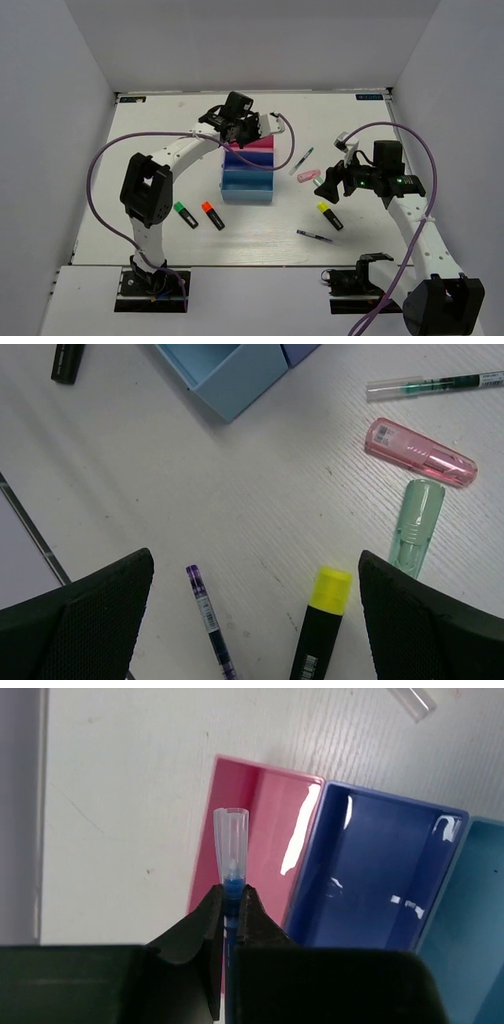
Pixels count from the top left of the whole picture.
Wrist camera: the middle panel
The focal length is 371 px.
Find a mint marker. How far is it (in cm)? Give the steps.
Position in the image: (416, 524)
Endpoints: (397, 521), (432, 532)
Apparent span = √((432 - 397)² + (532 - 521)²) = 37 px
Physical span ≈ 2.6 cm
Distance from the camera = focal length × physical span / apparent span = 371 × 2.6 / 37 = 26.1 cm
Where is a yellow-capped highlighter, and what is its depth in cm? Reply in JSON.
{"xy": [319, 636], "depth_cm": 27.9}
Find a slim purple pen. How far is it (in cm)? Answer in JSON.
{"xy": [212, 628], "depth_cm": 30.7}
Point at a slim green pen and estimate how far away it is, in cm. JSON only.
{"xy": [468, 379], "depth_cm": 28.0}
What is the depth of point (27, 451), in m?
0.380
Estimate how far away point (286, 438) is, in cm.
31.5
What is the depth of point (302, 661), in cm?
28.1
